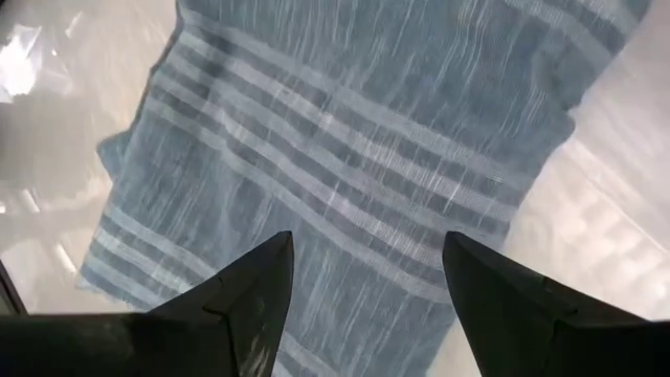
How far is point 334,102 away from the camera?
7.71 inches

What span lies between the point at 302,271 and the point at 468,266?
0.410ft

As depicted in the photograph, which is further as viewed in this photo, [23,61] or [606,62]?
[23,61]

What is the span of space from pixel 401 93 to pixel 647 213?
13.2 cm

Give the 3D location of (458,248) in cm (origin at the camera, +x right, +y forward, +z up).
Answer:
(3.4, 9.4, -1.6)

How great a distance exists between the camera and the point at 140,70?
0.288 metres

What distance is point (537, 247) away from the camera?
178mm

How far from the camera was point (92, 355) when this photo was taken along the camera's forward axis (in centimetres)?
3.6

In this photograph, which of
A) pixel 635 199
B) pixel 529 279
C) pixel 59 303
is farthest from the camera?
pixel 59 303

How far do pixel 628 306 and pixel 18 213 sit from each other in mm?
516

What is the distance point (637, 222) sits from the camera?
0.533 ft

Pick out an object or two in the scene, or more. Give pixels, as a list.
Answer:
- cloth (345, 126)

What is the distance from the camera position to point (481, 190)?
6.94 inches

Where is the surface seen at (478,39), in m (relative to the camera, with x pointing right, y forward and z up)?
(0.073, 0.173, 0.078)

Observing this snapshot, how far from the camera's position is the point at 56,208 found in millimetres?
332

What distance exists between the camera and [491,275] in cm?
7.8

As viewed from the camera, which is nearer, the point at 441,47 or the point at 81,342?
the point at 81,342

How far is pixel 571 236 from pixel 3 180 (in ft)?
1.696
